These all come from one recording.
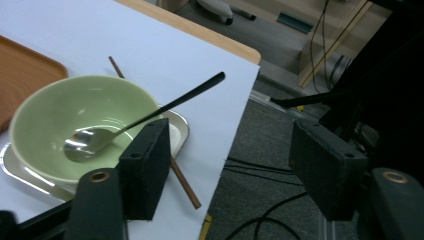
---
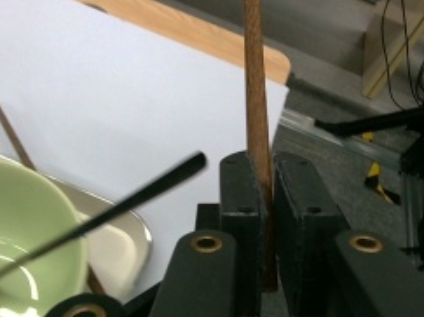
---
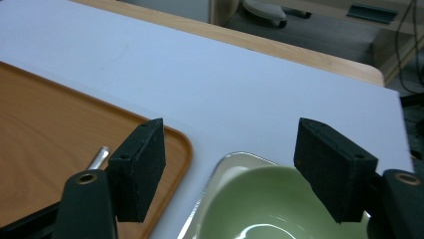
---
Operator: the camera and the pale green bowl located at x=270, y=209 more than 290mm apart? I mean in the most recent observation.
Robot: Nope
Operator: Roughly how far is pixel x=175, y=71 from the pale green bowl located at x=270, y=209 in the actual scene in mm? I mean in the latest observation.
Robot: 249
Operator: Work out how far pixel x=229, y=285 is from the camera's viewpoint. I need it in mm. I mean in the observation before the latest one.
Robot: 61
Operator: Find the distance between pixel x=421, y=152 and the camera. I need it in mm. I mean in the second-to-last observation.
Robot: 1219
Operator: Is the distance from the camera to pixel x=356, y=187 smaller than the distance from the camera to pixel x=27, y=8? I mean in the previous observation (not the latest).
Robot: Nope
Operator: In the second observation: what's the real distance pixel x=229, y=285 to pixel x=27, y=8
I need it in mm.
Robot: 429
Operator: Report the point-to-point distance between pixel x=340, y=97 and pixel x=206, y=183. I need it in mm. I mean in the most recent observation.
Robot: 243
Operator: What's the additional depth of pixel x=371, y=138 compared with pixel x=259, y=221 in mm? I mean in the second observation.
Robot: 1284
